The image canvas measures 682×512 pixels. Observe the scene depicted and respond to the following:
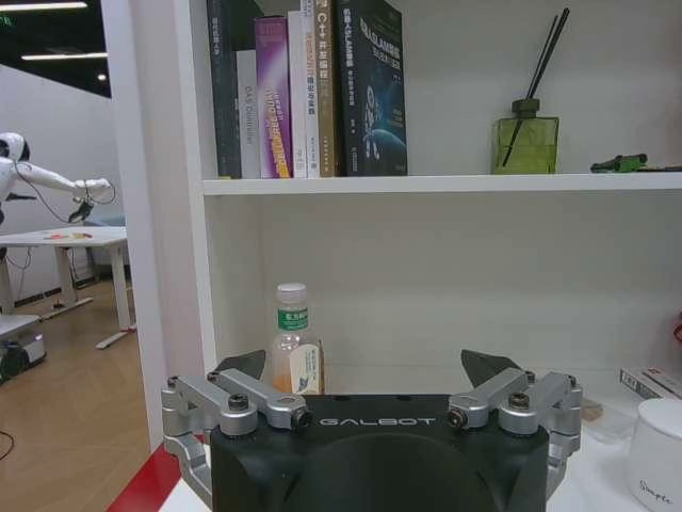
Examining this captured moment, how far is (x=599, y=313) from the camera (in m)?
0.730

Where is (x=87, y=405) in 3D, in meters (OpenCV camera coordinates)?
(-1.318, 0.737, 2.136)

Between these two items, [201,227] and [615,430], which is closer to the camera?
[201,227]

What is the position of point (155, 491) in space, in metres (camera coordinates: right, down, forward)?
(-0.305, 0.369, 0.671)

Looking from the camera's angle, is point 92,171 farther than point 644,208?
Yes

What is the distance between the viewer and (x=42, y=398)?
222.2cm

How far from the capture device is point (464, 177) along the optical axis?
0.477m

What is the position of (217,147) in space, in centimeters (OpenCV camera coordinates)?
(-16.7, -15.3, 55.4)

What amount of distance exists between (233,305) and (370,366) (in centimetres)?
29.9

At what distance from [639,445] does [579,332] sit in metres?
0.330

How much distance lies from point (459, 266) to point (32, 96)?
193.05 inches

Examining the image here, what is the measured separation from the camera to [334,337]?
78.5 cm

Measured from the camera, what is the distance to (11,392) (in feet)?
7.534

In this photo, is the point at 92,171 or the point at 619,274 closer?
the point at 619,274

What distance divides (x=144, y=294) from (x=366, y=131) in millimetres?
541

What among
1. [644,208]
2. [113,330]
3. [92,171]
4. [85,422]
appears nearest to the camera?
[644,208]

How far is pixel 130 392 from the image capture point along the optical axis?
7.475 feet

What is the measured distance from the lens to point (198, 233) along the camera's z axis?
0.454m

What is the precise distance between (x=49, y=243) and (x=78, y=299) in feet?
5.738

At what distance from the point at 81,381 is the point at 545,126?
2.698 meters

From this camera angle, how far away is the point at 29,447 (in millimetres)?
1808

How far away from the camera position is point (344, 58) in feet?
1.682

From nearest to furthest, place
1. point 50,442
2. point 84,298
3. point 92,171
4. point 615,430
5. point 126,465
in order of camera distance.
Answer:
1. point 615,430
2. point 126,465
3. point 50,442
4. point 84,298
5. point 92,171
